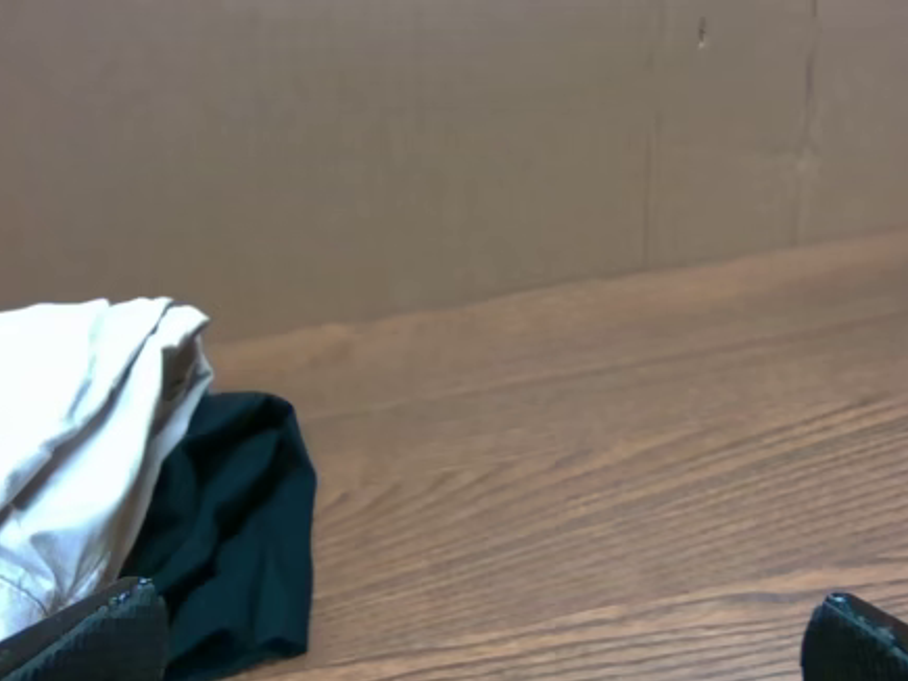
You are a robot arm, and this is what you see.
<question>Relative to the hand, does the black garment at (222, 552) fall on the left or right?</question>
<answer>Left.</answer>
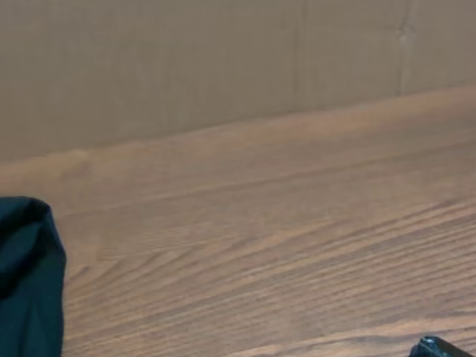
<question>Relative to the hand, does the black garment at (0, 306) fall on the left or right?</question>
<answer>Left.</answer>
